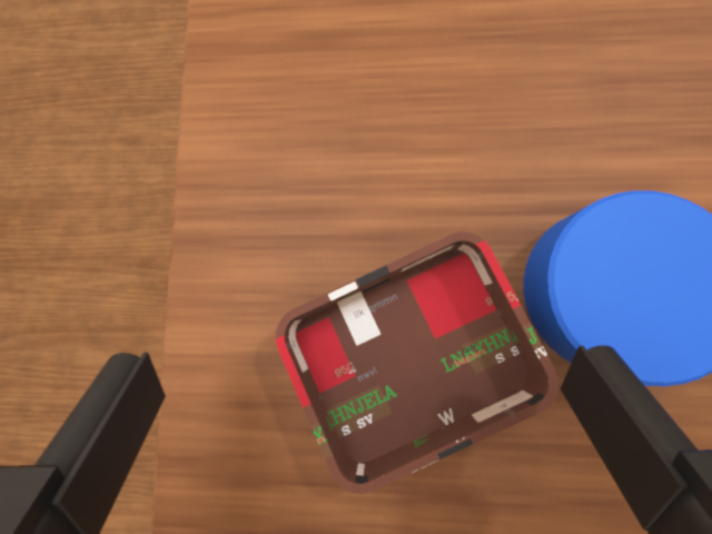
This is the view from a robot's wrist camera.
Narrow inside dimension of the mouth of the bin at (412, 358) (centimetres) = 5
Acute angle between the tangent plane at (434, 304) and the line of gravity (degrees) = 90
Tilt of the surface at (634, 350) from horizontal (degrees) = 0
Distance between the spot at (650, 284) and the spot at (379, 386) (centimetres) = 8
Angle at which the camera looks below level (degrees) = 82
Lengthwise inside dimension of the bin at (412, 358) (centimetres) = 7
